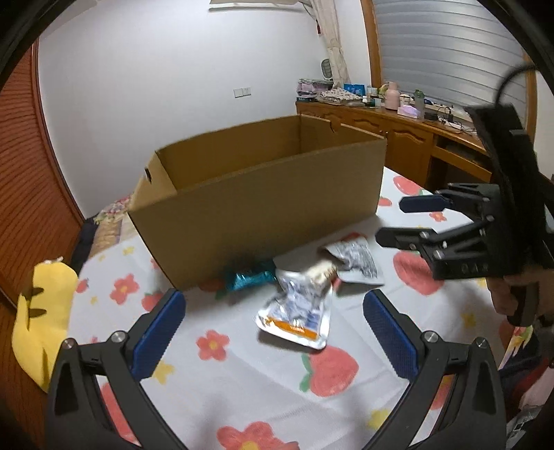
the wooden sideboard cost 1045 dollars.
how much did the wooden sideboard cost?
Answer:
it cost 1045 dollars.
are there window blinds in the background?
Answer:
yes, at the upper right
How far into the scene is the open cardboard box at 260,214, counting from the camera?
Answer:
21.4cm
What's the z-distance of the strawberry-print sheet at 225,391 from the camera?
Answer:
14.1cm
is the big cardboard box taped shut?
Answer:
no, its top is open.
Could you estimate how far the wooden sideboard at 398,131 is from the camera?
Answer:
114.7cm
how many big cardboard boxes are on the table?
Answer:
there's one big cardboard box on the table.
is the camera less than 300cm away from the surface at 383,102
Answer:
yes
